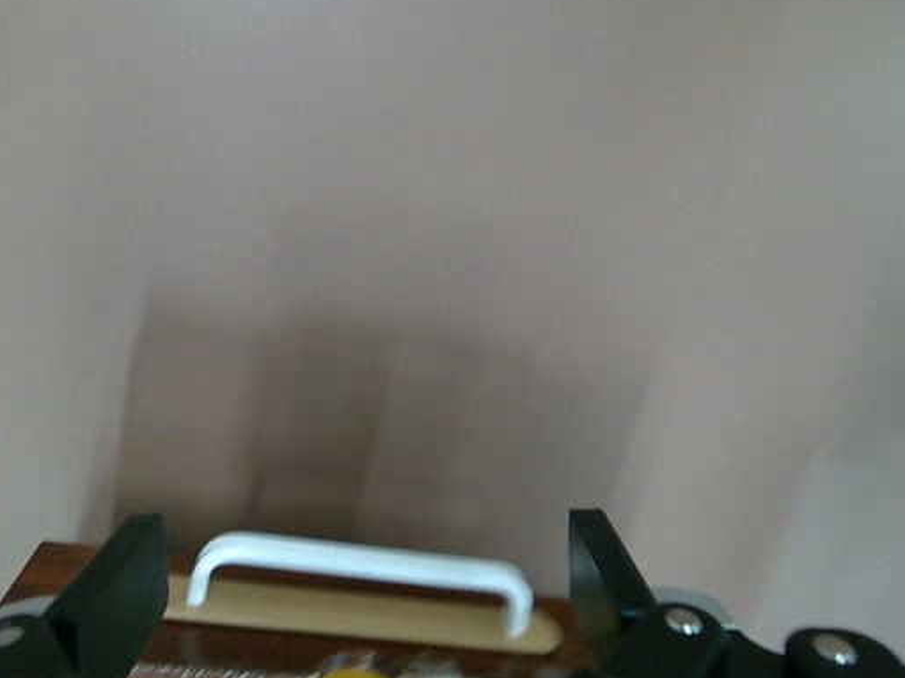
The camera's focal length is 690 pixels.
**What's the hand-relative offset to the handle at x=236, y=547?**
3 inches left / 3 inches down / 5 inches forward

